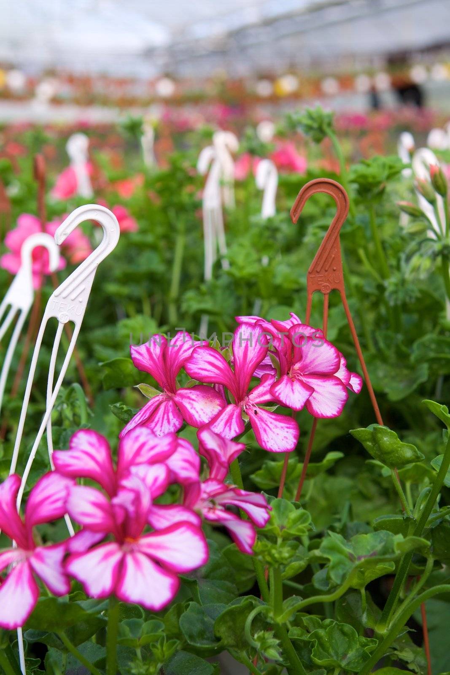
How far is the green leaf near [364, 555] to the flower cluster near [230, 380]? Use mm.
Straight line: 122mm.
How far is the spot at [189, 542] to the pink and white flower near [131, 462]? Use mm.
Straight line: 54mm.
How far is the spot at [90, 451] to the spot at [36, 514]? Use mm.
Straight line: 41mm.
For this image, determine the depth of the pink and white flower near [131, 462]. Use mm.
542mm from the camera.
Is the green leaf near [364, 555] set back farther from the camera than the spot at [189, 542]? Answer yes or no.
yes
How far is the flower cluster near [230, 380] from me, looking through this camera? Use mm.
It's about 599mm away.
